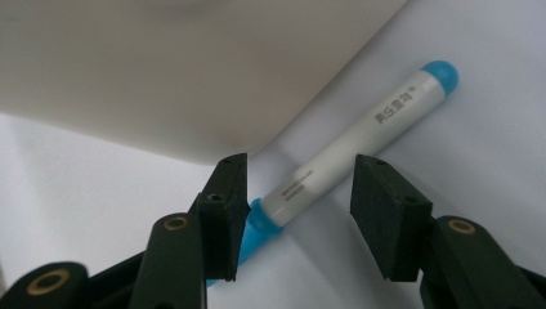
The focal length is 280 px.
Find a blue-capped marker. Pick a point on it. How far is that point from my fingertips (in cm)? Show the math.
Where the fingertips would meet: pixel (294, 170), depth ≈ 11.2 cm
Blue-capped marker: pixel (430, 85), depth ≈ 10.4 cm
Forward = object depth − fingertip depth = 10.4 − 11.2 = -0.8 cm
Right of the fingertips ≈ 5.0 cm
Down from the fingertips ≈ -3.2 cm
Distance = √(forward² + right² + down²) = √((-0.8)² + 5.0² + (-3.2)²) = 6.0 cm
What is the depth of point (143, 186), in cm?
15.1
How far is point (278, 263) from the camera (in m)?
0.12
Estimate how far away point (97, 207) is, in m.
0.16
